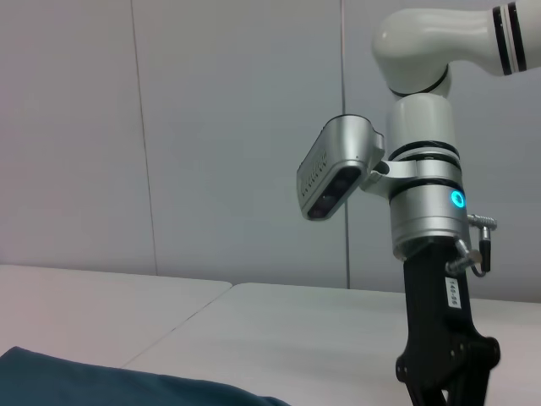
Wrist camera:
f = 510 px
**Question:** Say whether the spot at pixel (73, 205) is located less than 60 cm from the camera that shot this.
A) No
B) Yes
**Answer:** A) No

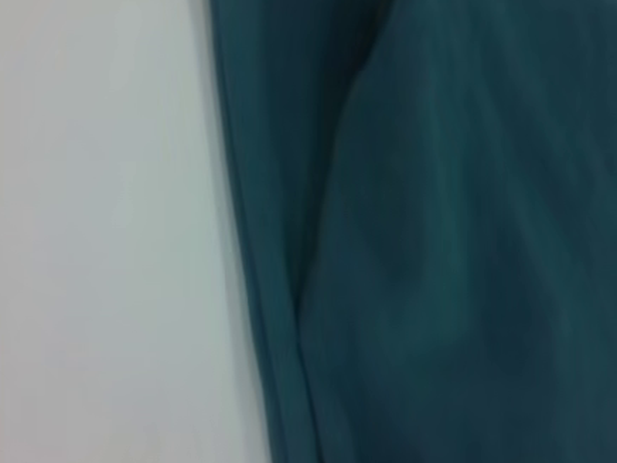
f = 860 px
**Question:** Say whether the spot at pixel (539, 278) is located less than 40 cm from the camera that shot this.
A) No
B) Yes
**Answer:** B) Yes

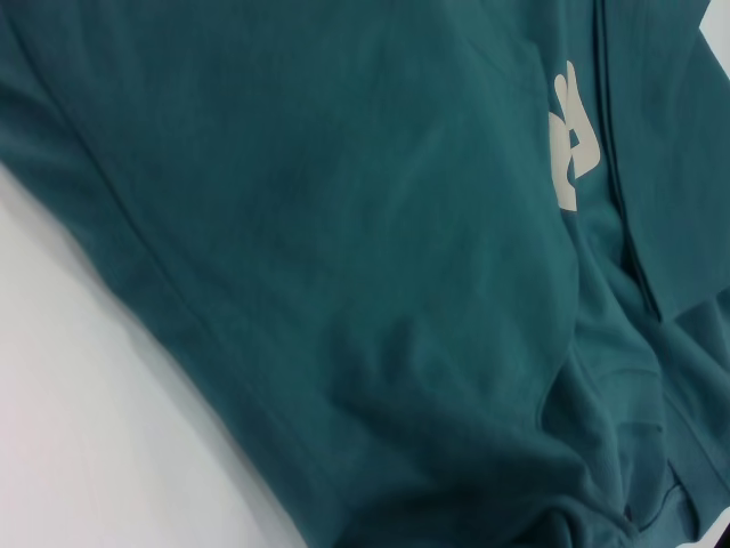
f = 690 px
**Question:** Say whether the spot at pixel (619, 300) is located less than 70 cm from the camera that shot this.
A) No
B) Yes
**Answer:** B) Yes

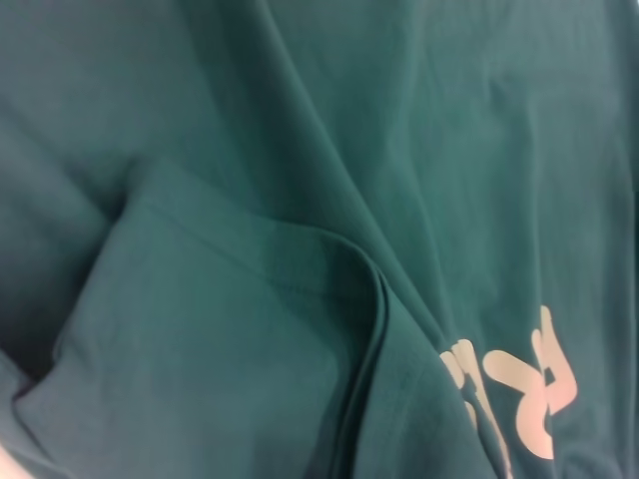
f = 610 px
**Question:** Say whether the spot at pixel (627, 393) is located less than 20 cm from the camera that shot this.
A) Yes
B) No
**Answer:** B) No

